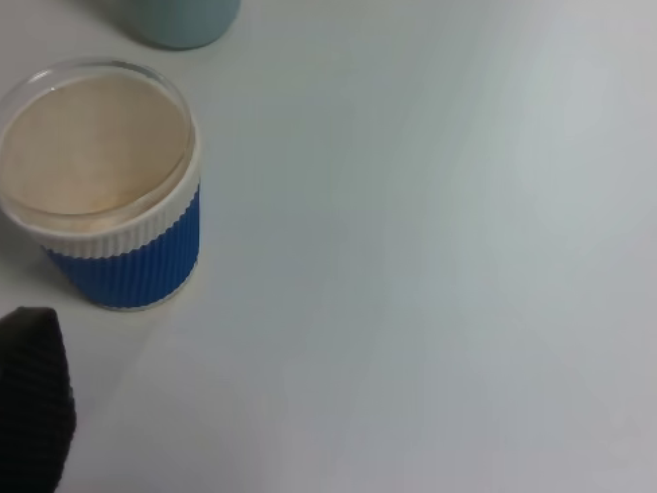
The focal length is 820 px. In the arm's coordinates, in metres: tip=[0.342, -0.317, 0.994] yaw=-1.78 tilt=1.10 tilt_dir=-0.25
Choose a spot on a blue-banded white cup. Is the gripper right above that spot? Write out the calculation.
Blue-banded white cup: at (100, 190)
Where the gripper would land: below the picture
Offset right in the picture ~ -0.101 m
Offset up in the picture ~ 0.158 m
Picture right, in the arm's axes = (cos(yaw), sin(yaw)) = (cos(-1.78), sin(-1.78)) = (-0.208, -0.978)
Picture up, in the arm's axes = (-sin(yaw), cos(yaw)) = (0.978, -0.208)
Move = offset right * picture right + offset up * picture up = -0.101 * (-0.208, -0.978) + 0.158 * (0.978, -0.208) = (0.176, 0.066) m
New position = tip + move = (0.342, -0.317) + (0.176, 0.066) = (0.518, -0.251) m
Length of the move = sqrt(0.176**2 + 0.066**2) = 0.188 m
Lined up (within 0.02 m)? 0.188 >= 0.02, so no
